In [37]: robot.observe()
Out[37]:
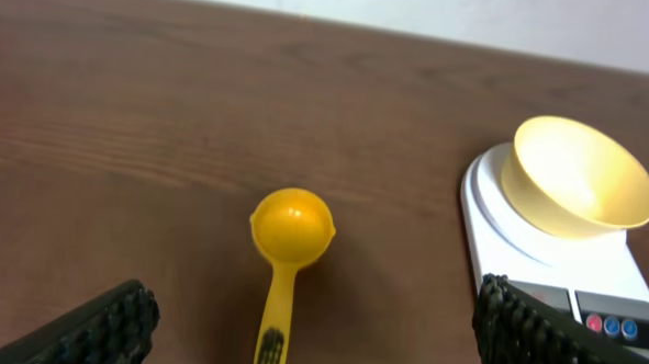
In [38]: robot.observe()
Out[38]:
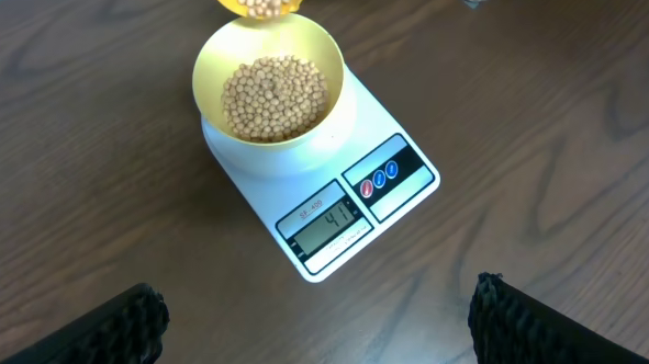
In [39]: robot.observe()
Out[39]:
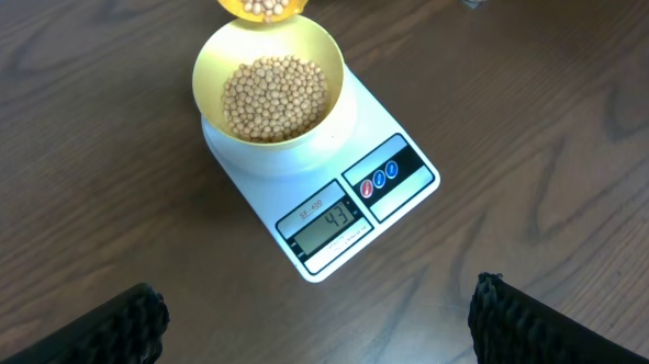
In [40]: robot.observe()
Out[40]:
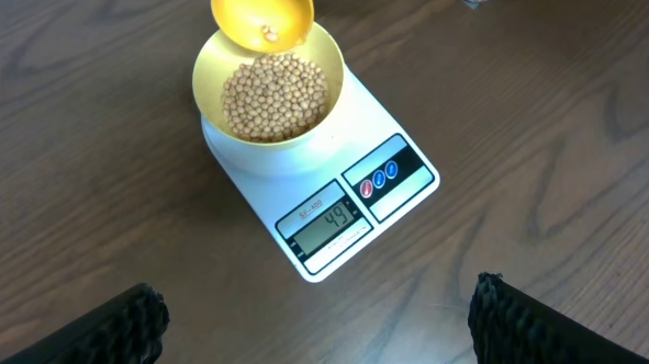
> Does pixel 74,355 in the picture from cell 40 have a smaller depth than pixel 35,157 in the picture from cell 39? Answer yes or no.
Yes.
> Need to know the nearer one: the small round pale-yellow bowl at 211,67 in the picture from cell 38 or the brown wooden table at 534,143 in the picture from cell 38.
small round pale-yellow bowl
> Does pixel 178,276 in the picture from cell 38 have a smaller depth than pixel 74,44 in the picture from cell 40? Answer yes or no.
Yes.
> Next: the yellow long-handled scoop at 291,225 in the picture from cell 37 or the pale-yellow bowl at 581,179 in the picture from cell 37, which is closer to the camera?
yellow long-handled scoop
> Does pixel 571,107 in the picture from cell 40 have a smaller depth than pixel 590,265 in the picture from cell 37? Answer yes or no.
No.
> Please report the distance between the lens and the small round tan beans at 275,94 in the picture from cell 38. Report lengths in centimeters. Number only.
30.6
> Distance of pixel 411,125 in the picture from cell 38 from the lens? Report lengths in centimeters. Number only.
35.4
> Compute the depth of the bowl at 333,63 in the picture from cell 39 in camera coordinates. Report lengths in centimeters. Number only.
29.1
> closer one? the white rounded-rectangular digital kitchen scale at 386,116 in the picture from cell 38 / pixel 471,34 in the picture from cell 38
white rounded-rectangular digital kitchen scale at 386,116 in the picture from cell 38
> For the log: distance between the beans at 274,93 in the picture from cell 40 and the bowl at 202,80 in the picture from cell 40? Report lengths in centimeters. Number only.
5.9
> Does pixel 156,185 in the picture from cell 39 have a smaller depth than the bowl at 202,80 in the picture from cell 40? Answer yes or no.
No.
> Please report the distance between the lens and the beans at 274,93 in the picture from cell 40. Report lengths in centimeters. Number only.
30.5
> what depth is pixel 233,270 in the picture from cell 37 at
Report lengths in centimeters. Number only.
28.5
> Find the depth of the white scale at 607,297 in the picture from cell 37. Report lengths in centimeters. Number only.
29.8
